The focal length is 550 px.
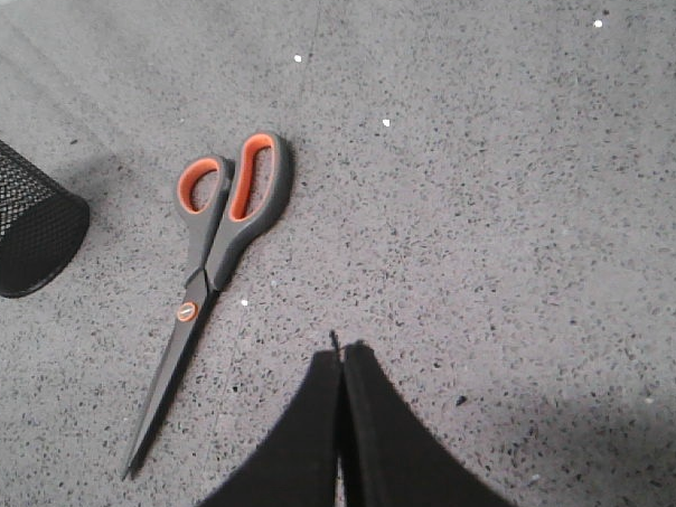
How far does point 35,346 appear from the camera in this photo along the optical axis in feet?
1.078

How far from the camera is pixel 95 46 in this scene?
515mm

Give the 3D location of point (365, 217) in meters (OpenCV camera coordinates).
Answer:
(0.014, -0.018, 0.279)

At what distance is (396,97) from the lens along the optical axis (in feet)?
1.036

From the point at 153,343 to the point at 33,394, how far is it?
0.079m

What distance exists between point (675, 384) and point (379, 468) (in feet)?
0.524

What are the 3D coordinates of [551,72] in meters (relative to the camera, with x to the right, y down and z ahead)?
(0.109, -0.093, 0.279)

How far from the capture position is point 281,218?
0.303 meters

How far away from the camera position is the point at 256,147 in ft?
1.099

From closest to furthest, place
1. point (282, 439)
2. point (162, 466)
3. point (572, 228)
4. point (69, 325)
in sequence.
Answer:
point (282, 439) → point (572, 228) → point (162, 466) → point (69, 325)

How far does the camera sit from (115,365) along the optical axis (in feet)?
0.970

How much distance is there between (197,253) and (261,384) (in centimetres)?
8.6

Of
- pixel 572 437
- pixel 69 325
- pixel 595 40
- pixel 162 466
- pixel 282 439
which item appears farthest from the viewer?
pixel 69 325

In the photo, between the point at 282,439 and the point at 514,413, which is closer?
the point at 282,439

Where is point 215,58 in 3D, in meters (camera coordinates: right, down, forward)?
(-0.094, -0.149, 0.419)

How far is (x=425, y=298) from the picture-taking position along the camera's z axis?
0.793ft

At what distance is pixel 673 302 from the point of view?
0.200 meters

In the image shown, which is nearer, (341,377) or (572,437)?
(341,377)

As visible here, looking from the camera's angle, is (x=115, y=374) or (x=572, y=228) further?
(x=115, y=374)

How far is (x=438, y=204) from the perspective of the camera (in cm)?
26.5

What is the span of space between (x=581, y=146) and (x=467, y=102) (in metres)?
0.068

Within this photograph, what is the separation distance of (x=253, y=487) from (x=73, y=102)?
0.485 m

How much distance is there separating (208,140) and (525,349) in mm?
248
